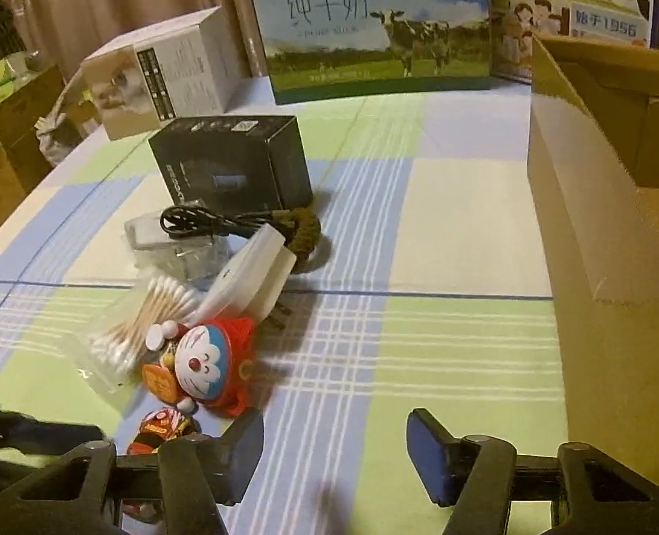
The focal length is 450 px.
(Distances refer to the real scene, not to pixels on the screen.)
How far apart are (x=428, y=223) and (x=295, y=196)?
0.106m

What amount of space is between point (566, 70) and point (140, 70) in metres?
0.501

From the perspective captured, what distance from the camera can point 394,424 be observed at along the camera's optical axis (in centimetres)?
22.0

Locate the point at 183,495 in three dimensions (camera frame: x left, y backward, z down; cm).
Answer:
(2.6, -7.0, 4.0)

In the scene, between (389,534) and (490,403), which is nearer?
(389,534)

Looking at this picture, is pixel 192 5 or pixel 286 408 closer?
pixel 286 408

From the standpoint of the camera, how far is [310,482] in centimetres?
20.3

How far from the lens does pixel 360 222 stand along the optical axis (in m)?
0.351

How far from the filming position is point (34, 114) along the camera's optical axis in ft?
3.475

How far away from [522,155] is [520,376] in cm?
25.1

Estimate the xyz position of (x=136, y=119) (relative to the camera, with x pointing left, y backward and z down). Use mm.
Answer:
(271, -574, -214)

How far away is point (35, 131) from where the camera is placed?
106.3 centimetres

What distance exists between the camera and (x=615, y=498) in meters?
0.066

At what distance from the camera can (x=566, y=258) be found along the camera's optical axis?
0.226 m

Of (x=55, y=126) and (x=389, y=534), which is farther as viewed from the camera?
(x=55, y=126)

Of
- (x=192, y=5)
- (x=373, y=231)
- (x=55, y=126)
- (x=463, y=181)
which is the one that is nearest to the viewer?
(x=373, y=231)

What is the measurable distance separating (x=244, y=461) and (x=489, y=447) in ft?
0.201

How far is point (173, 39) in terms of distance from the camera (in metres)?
0.500

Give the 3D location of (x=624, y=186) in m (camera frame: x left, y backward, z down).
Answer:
(-0.100, -0.129, -0.030)

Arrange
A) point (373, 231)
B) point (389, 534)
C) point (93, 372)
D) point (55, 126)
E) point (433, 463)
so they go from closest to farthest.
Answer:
point (433, 463)
point (389, 534)
point (93, 372)
point (373, 231)
point (55, 126)

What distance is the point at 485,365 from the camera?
23.8cm

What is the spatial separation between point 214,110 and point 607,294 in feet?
1.789

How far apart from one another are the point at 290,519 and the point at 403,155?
336 millimetres
